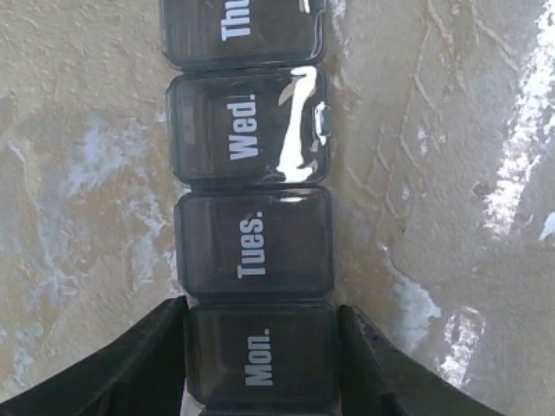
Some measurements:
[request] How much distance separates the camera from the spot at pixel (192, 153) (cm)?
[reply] about 13.4 centimetres
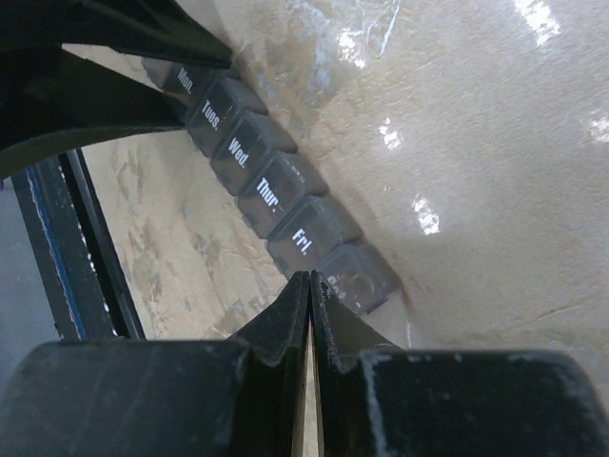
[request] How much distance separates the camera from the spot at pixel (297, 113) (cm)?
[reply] about 19.4 centimetres
